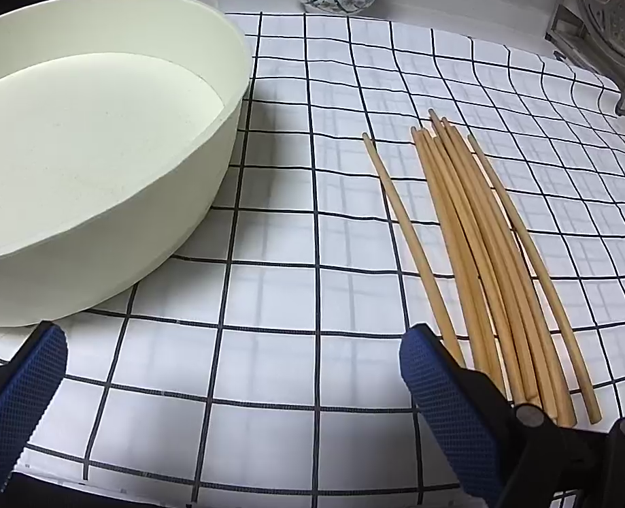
Does the large cream basin seen at (x=30, y=167) appear closer to the camera than pixel (x=570, y=41) in this picture?
Answer: Yes
Which one's nearer, pixel (x=126, y=488) or the chopsticks seen at (x=479, y=248)?
Answer: Pixel (x=126, y=488)
Say how far the chopsticks seen at (x=479, y=248) is from the large cream basin seen at (x=30, y=167). Measure in centimetres.
Answer: Approx. 29 centimeters
Of the two, pixel (x=24, y=248) and pixel (x=191, y=226), which one is farther back?
Answer: Pixel (x=191, y=226)
Judging from the image, how far is pixel (x=570, y=41) from pixel (x=24, y=248) (centimetres)?
Answer: Approx. 73 centimeters
Length of the straight line joining pixel (x=368, y=498) and pixel (x=162, y=371) (centimetres)?
Answer: Approx. 11 centimeters
Give the depth of pixel (x=368, y=498) relative to the camera. Measure in centimetres.
Answer: Approx. 16 centimeters
